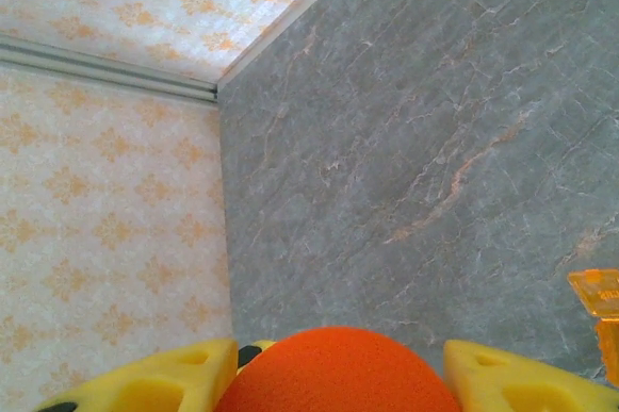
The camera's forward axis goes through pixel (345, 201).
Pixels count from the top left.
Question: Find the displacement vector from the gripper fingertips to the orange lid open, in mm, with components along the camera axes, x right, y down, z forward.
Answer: (149, 17, 144)

